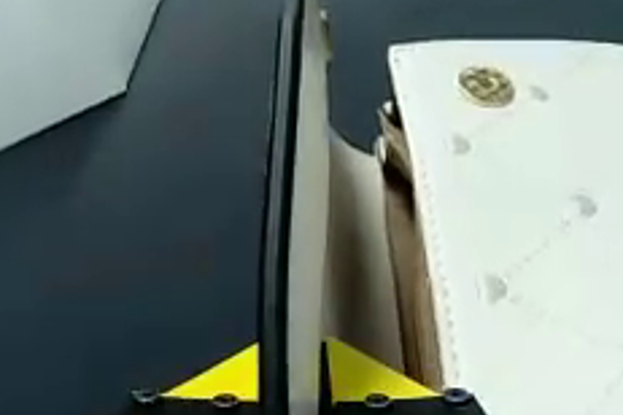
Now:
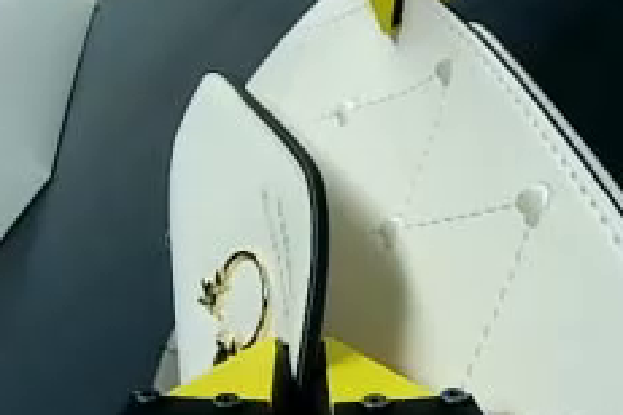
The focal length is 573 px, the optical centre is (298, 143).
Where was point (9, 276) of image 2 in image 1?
[38, 176]
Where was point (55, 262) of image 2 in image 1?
[120, 189]
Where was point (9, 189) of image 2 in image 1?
[67, 85]
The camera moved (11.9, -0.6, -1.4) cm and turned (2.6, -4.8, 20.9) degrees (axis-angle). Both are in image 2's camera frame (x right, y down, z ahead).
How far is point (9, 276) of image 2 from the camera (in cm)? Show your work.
In image 1: (38, 176)
Lens distortion: too large to triangulate
Depth by eye ~ 48.8 cm
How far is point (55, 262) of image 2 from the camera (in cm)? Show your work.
In image 1: (120, 189)
Lens distortion: too large to triangulate
Depth by eye ~ 41.2 cm
